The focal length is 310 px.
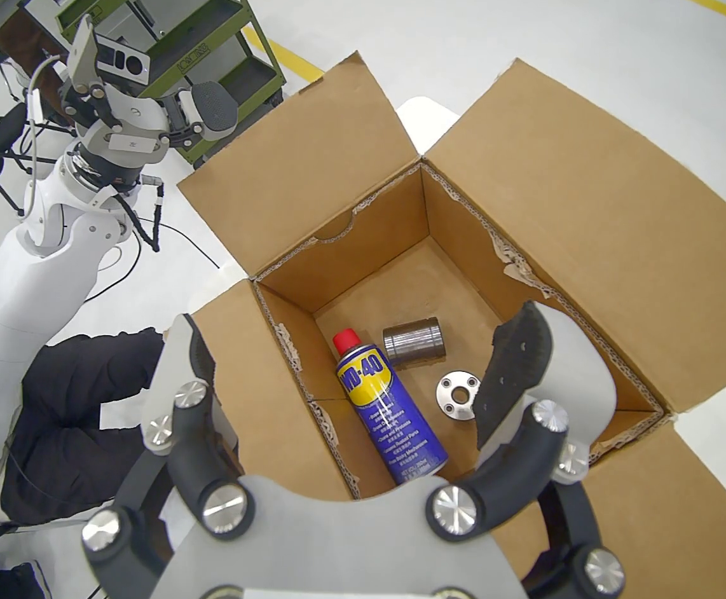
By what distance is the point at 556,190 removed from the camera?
0.251 meters

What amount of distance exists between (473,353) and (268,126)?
35.3 centimetres

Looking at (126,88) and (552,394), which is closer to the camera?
(552,394)

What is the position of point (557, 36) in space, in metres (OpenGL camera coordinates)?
(0.909, 1.225, -1.333)

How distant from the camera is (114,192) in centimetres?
29.0

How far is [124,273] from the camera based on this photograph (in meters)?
1.478

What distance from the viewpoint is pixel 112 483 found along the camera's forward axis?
0.597 m

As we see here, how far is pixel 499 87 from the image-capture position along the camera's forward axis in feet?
0.920

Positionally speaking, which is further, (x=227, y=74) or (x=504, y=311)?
(x=227, y=74)

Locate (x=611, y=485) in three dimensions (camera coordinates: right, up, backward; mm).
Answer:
(171, -128, -198)

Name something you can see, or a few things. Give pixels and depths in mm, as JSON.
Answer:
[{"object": "box", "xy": [365, 256], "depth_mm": 408}]

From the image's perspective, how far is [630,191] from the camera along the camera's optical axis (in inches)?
8.88

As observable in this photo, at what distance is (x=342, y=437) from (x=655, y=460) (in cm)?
24.3

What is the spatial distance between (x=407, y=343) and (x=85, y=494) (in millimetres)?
763

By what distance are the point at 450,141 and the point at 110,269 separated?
1.853 metres

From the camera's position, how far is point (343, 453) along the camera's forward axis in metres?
0.275

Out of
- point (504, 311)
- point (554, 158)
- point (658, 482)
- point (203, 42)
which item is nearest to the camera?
point (658, 482)

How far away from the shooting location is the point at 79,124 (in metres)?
0.236
